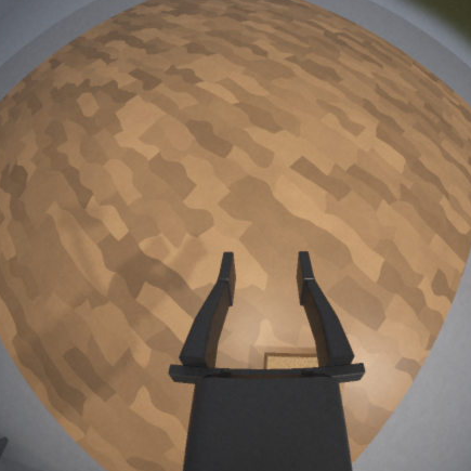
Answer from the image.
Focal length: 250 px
Prompt: The gripper needs to line up with the surface at [444, 198]; what side-to-side move does that take, in inches?
Response: Right: 13.0 in

Prompt: If the end effector travels 6.5 in straight along where it's pointed, does it stop short of the surface at [444, 198]? (Y/N)
Response: Y

Prompt: what depth is the surface at [37, 282] at
[inches]
Response: 10.4 in

Prompt: Is the surface at [429, 313] on the left or right of the gripper as seen in the photo?
Response: Right

Prompt: gripper has to go left to reach the surface at [37, 282]? (Y/N)
Response: Y

Prompt: Moving forward 5 in along where it's aimed, does the hand stay short of the surface at [429, 313]? (Y/N)
Response: N

